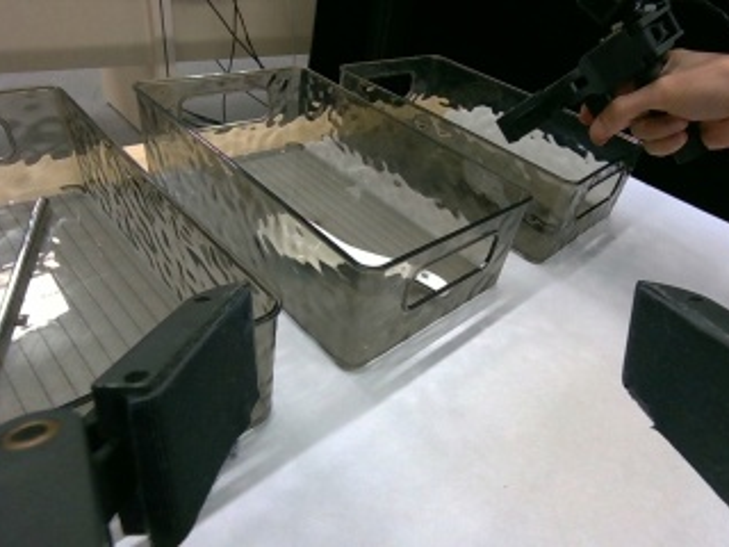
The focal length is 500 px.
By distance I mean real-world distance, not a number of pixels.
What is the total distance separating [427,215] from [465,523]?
242mm

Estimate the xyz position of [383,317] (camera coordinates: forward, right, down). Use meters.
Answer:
(0.270, 0.011, 0.024)

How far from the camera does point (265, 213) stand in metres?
0.288

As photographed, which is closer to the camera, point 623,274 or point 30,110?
point 30,110

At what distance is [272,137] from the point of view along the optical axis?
478 millimetres

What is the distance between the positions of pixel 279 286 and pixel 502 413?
0.151 meters

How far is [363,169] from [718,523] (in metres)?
0.353

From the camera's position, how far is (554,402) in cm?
28.3

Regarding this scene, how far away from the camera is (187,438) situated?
73mm

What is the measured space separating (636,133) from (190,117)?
350 millimetres

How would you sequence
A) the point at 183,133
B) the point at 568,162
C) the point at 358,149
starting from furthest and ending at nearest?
the point at 568,162
the point at 358,149
the point at 183,133

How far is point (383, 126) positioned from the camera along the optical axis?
1.346 ft

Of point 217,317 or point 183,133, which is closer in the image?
point 217,317

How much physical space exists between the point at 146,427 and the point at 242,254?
0.268m

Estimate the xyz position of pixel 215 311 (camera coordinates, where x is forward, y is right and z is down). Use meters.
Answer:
(0.087, -0.025, 0.006)

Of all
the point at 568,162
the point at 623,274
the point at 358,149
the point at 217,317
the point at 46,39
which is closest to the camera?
the point at 217,317

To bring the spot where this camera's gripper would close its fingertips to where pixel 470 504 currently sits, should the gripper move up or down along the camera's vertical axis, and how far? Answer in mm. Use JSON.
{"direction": "down", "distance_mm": 102}

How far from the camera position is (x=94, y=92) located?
4.843 ft

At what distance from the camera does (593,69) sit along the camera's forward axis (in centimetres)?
33.6

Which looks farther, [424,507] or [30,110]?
[30,110]

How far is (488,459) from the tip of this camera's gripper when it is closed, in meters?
0.168

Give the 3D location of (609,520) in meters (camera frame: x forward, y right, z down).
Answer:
(0.229, 0.118, 0.120)

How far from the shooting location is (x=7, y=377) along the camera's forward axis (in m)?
0.252

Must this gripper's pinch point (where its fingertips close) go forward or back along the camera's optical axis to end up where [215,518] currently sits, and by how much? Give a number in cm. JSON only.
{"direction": "forward", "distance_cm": 10.0}

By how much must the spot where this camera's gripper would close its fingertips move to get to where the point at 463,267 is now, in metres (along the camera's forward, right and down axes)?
(0.249, 0.055, -0.012)

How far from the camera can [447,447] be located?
252 mm

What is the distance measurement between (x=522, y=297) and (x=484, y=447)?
0.138 meters
